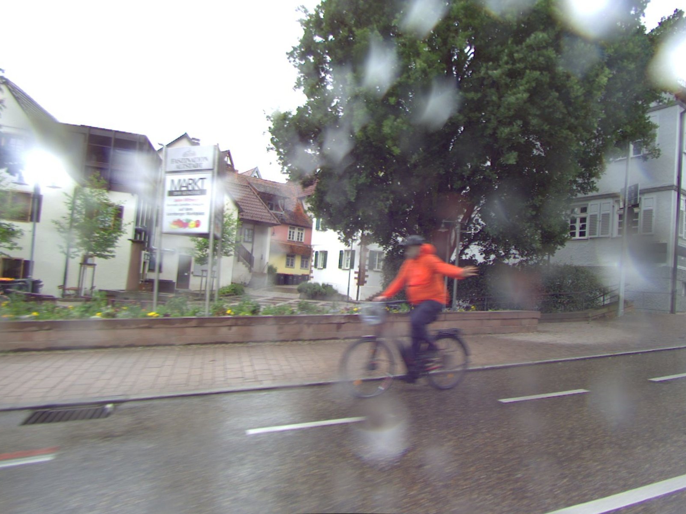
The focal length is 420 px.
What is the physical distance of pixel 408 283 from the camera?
46.2 feet

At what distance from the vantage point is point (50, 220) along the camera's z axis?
72.2 ft

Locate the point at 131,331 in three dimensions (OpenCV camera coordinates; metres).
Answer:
(-3.66, 1.24, 7.36)

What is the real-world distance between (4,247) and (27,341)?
62.2 ft

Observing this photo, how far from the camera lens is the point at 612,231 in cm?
1622

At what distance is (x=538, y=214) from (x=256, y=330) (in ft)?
27.8

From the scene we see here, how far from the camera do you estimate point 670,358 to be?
14440 mm

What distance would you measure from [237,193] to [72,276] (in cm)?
1533

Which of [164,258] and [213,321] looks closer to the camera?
[213,321]

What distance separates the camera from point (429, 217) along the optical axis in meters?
14.0

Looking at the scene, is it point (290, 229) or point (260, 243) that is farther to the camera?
point (290, 229)

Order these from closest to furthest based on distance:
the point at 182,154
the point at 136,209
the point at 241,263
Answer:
the point at 182,154
the point at 136,209
the point at 241,263

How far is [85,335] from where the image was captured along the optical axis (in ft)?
23.6

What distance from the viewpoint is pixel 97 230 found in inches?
754

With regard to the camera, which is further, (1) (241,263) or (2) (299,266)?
(2) (299,266)

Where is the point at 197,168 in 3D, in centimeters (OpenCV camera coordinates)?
(-334, -195, 975)

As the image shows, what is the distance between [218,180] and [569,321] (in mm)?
10316

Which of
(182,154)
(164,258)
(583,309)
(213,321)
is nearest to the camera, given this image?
(213,321)

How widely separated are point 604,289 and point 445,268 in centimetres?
1138

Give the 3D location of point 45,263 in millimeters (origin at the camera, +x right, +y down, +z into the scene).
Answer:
(-15255, 326, 21853)

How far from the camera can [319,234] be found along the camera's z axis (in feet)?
111

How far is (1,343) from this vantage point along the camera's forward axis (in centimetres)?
680

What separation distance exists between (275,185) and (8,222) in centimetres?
2789
